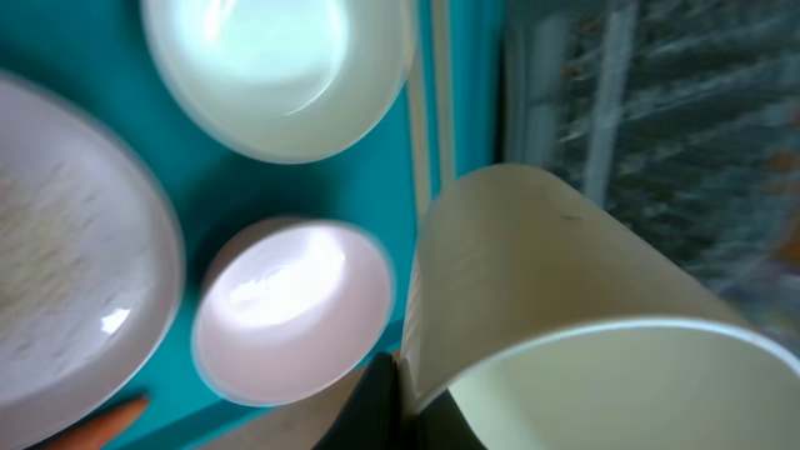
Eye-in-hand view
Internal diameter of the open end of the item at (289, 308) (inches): 4.3 inches
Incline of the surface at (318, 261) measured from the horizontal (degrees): 13 deg
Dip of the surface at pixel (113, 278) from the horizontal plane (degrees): 2 deg
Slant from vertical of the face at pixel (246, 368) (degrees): 22 deg
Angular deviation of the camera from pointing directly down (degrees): 40 deg
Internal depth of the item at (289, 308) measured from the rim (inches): 1.8 inches
